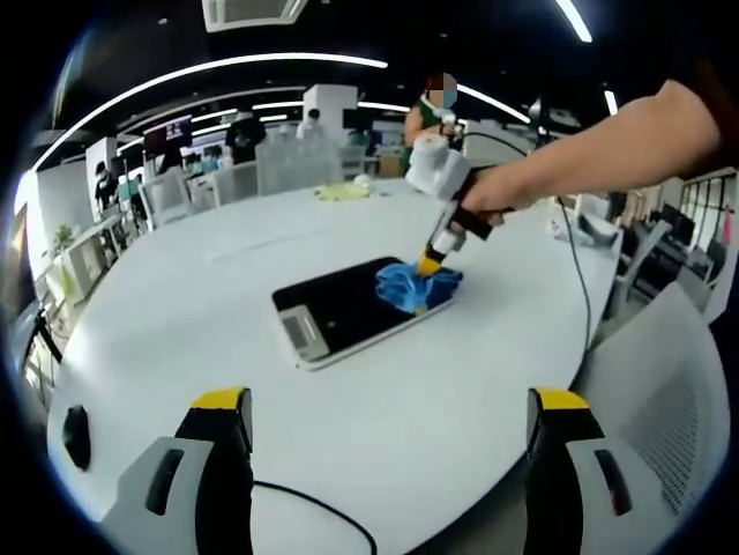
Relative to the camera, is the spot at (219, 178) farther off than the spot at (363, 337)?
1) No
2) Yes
2
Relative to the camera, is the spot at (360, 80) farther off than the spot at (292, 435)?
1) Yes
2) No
1
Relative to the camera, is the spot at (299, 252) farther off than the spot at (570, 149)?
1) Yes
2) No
1
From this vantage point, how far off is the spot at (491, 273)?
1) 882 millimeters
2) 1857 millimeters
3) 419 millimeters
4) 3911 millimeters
3
